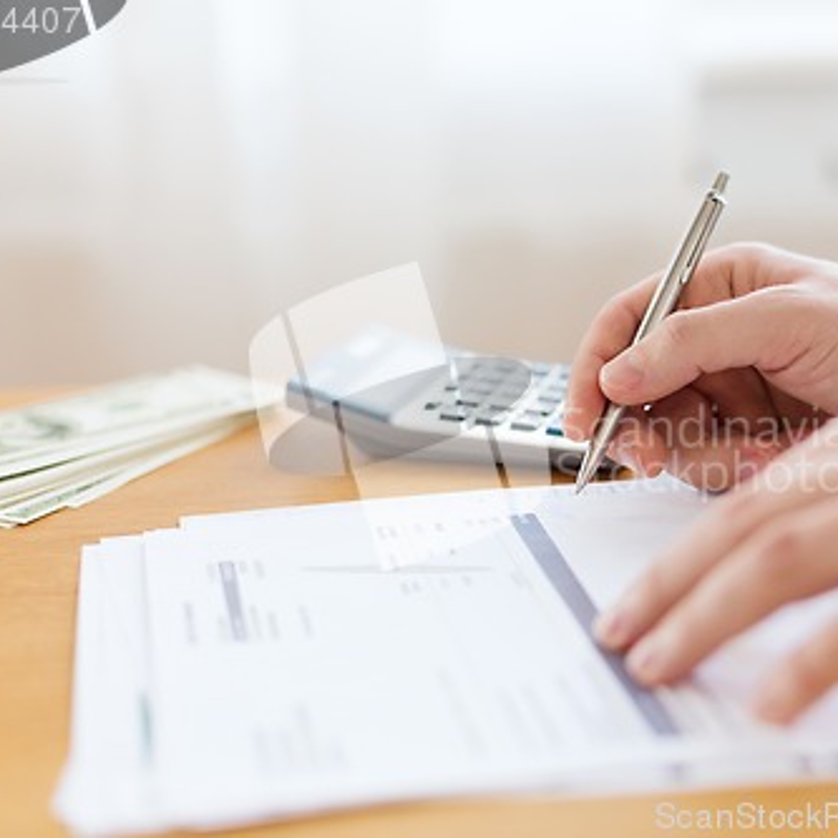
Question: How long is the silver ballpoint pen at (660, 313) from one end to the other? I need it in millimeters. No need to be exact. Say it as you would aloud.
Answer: one hundred thirty-four millimetres

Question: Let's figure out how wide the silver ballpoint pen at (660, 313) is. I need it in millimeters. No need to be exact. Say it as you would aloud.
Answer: eight millimetres

